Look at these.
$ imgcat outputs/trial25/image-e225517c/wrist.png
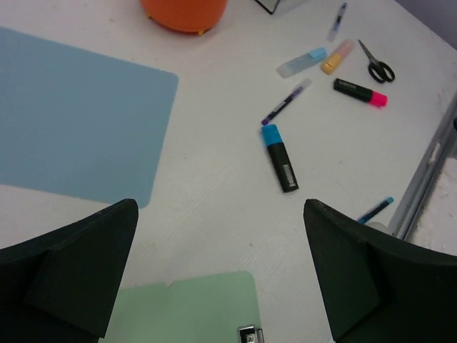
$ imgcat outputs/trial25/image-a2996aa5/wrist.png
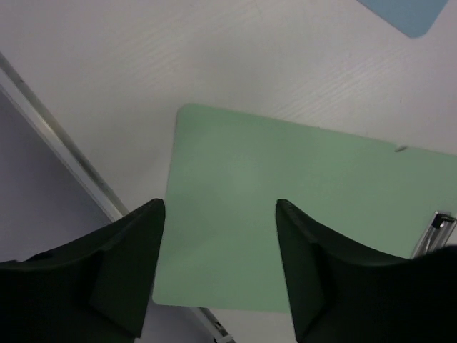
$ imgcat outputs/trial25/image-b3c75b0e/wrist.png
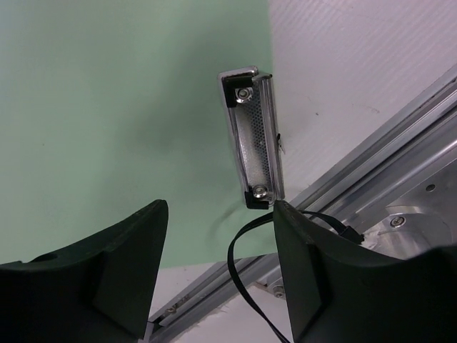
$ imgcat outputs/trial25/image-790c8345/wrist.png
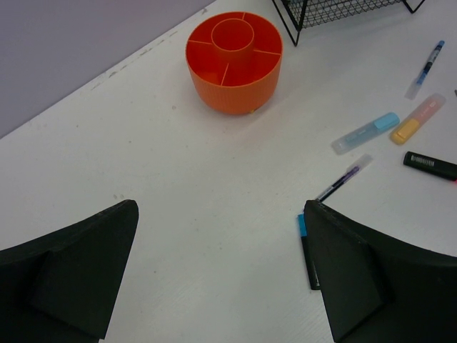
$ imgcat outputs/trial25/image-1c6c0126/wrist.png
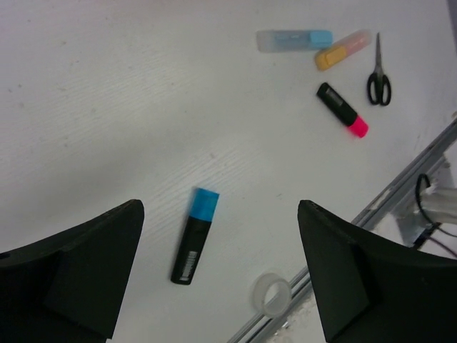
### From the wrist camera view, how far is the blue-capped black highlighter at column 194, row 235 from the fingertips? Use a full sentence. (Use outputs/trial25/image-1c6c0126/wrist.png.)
The gap between the jaw tips and the blue-capped black highlighter at column 194, row 235 is about 15.8 cm.

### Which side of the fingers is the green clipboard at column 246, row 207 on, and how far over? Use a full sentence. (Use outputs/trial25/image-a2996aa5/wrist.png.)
The left/right gap between the gripper fingers and the green clipboard at column 246, row 207 measures 2.2 cm right.

